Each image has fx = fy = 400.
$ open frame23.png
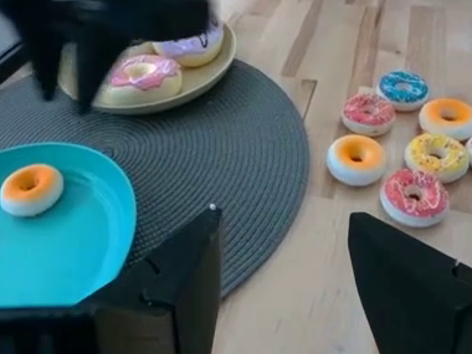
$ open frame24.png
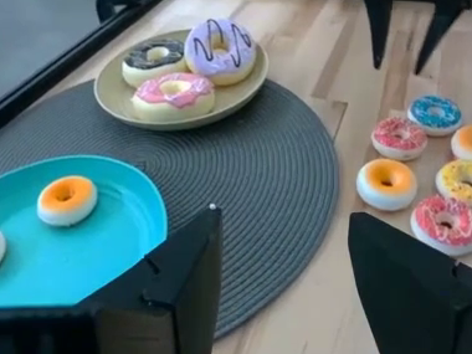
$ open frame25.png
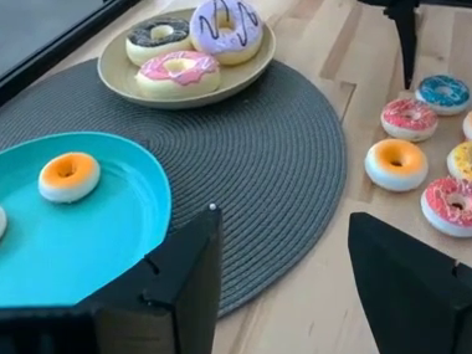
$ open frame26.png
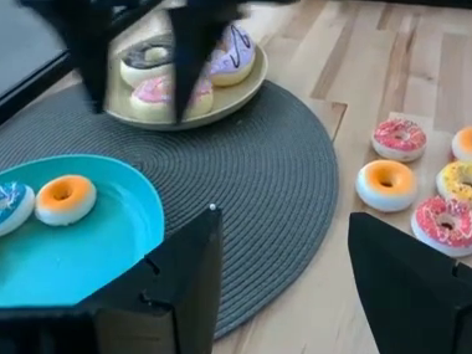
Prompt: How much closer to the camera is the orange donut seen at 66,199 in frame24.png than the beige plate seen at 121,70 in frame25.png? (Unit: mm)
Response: 110

